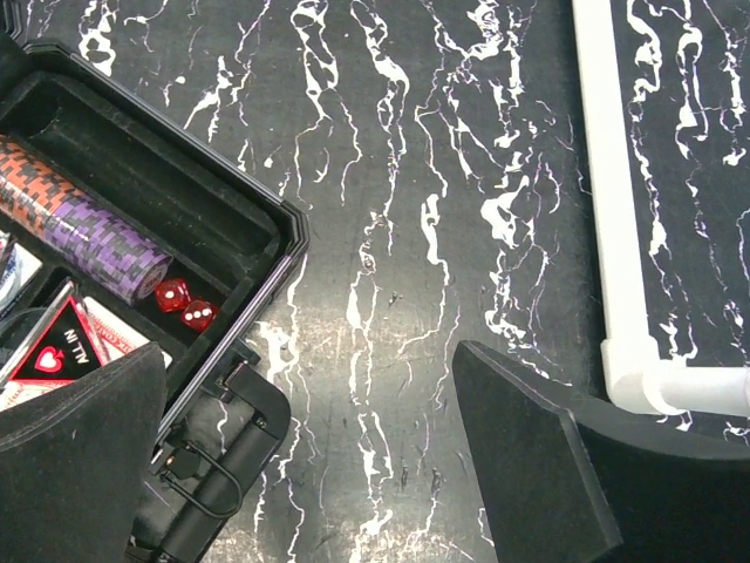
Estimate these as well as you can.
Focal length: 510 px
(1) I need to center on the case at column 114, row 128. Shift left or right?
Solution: Left, judging by the image.
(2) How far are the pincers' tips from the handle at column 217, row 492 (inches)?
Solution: 7.5 in in a straight line.
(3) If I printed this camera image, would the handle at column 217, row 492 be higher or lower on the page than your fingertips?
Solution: The handle at column 217, row 492 is lower in the camera image.
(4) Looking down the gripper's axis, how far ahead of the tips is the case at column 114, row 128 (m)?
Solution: 0.209 m forward.
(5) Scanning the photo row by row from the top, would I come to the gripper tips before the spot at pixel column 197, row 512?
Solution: Yes.
